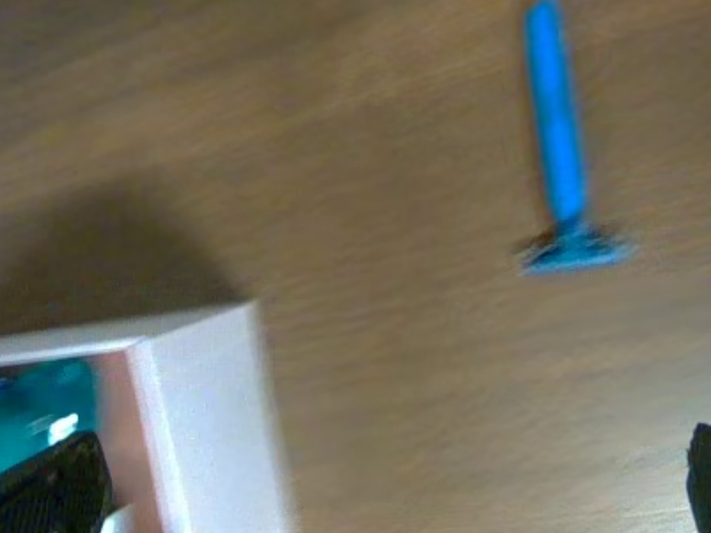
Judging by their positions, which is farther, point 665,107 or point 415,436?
point 415,436

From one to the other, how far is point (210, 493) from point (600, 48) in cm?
24.3

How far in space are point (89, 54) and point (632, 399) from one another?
1.030ft

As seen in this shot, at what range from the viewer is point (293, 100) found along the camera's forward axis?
0.906 ft

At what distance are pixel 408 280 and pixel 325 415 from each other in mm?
79

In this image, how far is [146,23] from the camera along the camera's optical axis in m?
0.291

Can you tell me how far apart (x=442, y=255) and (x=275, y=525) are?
0.498 ft

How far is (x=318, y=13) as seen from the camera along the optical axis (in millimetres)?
270

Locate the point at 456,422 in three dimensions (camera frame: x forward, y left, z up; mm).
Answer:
(271, -48, -73)

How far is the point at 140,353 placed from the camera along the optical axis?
0.202 metres

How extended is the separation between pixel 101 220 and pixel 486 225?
198mm

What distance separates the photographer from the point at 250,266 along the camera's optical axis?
0.289 metres

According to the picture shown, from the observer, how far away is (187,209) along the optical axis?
29.4cm

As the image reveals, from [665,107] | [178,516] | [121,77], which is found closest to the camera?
[178,516]

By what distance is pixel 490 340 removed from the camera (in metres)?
0.263

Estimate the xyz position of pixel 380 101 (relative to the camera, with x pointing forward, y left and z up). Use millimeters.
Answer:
(266, -12, 77)

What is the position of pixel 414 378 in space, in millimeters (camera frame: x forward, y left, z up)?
(274, -28, -53)

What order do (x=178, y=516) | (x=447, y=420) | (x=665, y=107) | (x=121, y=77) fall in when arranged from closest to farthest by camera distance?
(x=178, y=516)
(x=665, y=107)
(x=447, y=420)
(x=121, y=77)

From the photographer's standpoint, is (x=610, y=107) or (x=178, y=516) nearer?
(x=178, y=516)

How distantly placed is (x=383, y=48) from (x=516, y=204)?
0.095 m

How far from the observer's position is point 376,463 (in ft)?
0.927

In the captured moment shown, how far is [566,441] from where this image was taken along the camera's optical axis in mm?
259

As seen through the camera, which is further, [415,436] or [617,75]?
[415,436]
